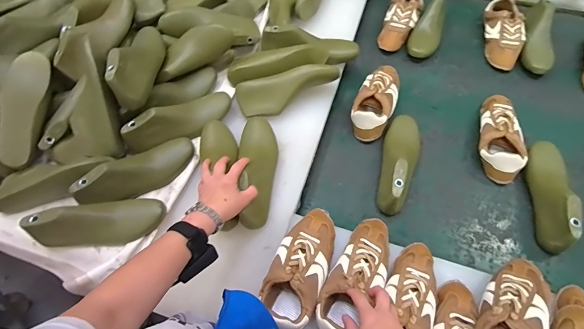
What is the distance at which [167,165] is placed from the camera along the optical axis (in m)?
0.676

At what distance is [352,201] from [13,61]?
748mm

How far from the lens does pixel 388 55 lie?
918 millimetres

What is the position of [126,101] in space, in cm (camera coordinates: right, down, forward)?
(-32.0, -12.2, 63.5)

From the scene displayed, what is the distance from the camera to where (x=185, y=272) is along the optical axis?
501 mm

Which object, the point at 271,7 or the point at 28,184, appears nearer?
the point at 28,184

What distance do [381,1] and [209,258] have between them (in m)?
0.899

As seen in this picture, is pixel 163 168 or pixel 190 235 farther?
pixel 163 168

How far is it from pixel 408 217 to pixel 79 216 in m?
0.637

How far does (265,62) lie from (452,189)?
50.6cm

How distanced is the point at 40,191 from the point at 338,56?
0.699 m

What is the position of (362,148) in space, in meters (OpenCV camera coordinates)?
(0.164, -0.038, 0.770)

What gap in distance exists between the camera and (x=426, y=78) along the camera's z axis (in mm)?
872

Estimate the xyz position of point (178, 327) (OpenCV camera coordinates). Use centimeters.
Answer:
(-9.4, 13.6, 27.4)

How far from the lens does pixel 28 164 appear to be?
2.238ft

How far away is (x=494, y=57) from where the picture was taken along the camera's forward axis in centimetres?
87.2

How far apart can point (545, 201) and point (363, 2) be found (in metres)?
0.720

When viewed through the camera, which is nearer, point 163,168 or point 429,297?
point 429,297

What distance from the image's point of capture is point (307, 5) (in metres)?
0.911

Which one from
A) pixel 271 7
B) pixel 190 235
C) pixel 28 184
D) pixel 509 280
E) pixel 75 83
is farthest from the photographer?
pixel 271 7

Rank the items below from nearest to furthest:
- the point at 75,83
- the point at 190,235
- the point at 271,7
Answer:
the point at 190,235
the point at 75,83
the point at 271,7

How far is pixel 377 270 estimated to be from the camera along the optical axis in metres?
0.552

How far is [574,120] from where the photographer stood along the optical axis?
795 mm
